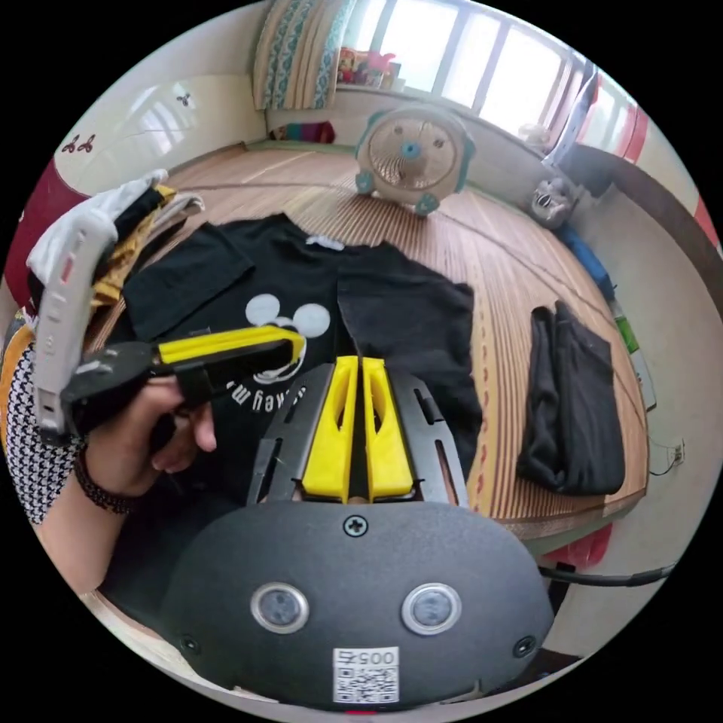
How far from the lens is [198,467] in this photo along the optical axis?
0.208 meters

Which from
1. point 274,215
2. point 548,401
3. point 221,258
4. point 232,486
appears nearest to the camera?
point 232,486

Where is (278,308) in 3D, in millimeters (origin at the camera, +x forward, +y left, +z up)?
(325, 144, 94)

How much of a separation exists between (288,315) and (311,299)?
51mm

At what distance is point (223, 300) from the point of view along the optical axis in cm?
31.1

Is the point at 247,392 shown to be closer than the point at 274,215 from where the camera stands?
Yes

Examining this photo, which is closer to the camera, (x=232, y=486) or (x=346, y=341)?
(x=232, y=486)

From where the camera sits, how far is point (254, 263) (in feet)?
1.155

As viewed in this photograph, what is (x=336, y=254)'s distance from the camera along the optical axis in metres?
0.393

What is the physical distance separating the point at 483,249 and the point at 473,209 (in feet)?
1.536

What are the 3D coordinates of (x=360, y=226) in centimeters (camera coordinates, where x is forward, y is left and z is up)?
(47.2, 1.1, 35.5)

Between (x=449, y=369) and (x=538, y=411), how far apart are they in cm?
18.8

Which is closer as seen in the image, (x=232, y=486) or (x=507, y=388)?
(x=232, y=486)

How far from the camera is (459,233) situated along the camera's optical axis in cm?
56.5

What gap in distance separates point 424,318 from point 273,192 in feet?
2.220

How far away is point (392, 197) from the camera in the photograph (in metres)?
0.564

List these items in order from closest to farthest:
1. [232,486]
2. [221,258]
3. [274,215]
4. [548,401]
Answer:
[232,486] → [548,401] → [221,258] → [274,215]

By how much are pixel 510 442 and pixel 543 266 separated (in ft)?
2.648

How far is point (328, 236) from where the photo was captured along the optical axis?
1.413 feet

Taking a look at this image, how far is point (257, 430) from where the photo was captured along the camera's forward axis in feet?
0.801

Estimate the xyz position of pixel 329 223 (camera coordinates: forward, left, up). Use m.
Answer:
(0.459, 0.089, 0.358)

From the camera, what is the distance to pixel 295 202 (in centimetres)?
49.3

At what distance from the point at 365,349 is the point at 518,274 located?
0.576m
